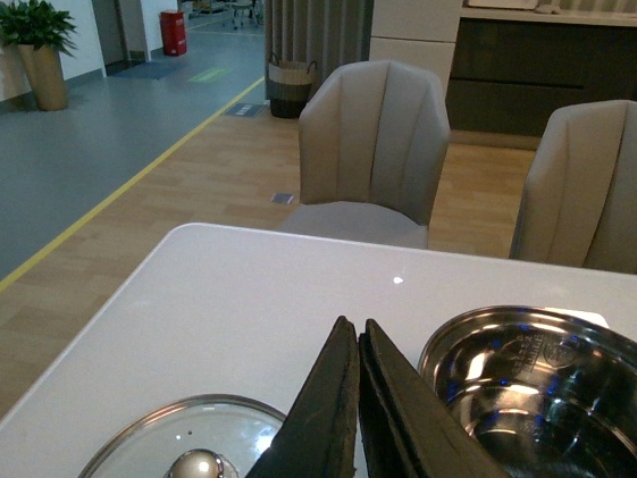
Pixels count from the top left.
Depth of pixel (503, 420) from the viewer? 0.445 m
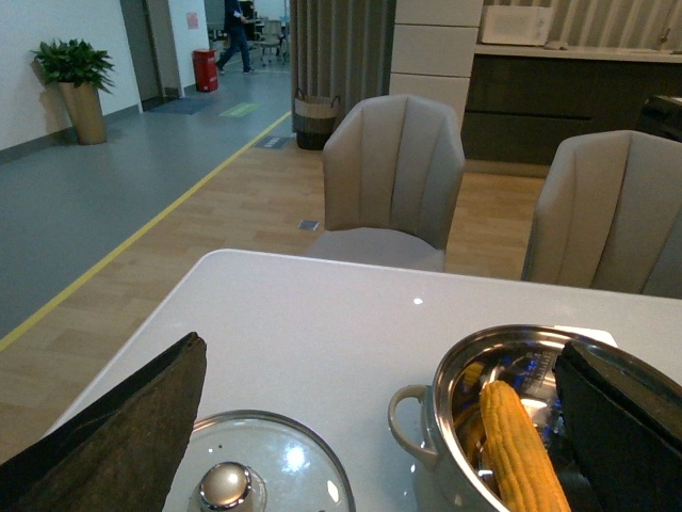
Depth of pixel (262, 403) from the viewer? 0.534 m
